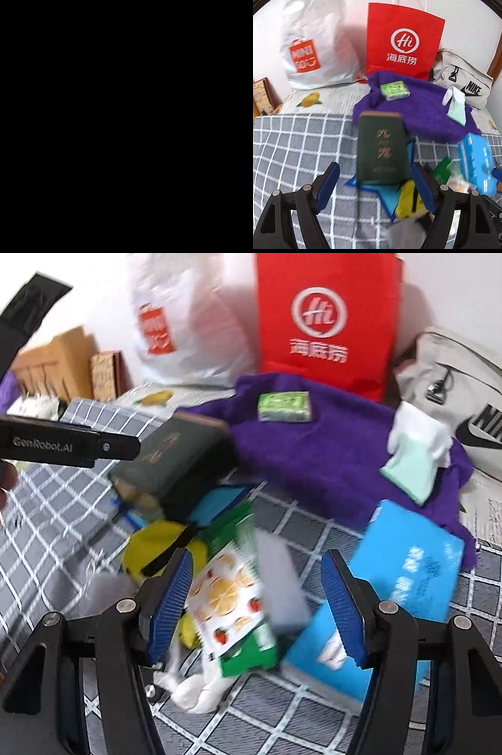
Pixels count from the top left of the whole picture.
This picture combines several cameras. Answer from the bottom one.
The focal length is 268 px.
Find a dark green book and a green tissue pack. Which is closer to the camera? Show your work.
Dark green book: at (173, 459), depth ≈ 24.7 cm
Green tissue pack: at (284, 407), depth ≈ 37.5 cm
Depths: 24.7 < 37.5
Closer: dark green book
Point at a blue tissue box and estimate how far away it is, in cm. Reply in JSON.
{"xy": [404, 580], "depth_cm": 15.4}
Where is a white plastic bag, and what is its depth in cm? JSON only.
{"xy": [182, 311], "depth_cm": 35.4}
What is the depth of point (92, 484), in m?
0.312
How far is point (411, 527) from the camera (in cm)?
18.5
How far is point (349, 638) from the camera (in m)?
0.072
